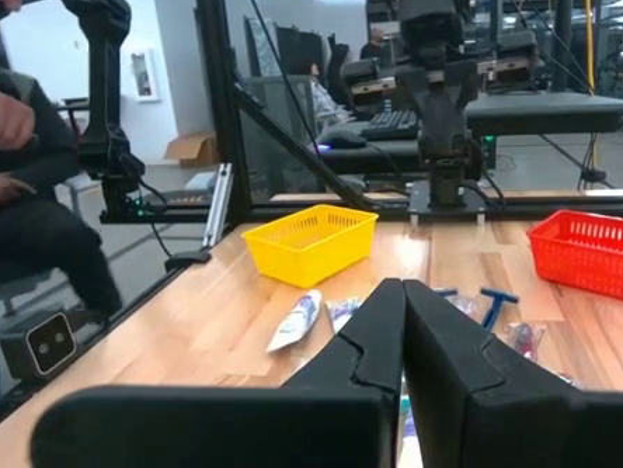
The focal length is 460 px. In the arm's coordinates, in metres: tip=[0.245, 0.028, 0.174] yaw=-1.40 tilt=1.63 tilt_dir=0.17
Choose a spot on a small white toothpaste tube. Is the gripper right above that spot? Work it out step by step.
Small white toothpaste tube: at (295, 326)
Spot straight below the gripper: below the picture
Gap right in the picture ≈ -0.089 m
Gap up in the picture ≈ 0.287 m
Picture right, in the arm's axes = (cos(yaw), sin(yaw)) = (cos(-1.40), sin(-1.40)) = (0.170, -0.985)
Picture up, in the arm's axes = (-sin(yaw), cos(yaw)) = (0.985, 0.170)
Move = gap right × picture right + gap up × picture up = -0.089 × (0.170, -0.985) + 0.287 × (0.985, 0.170) = (0.268, 0.136) m
Target = tip + move = (0.245, 0.028) + (0.268, 0.136) = (0.513, 0.164) m
Length of the move = √(0.268² + 0.136²) = 0.301 m
Lined up (within 0.02 m)? 0.301 ≥ 0.02, so no
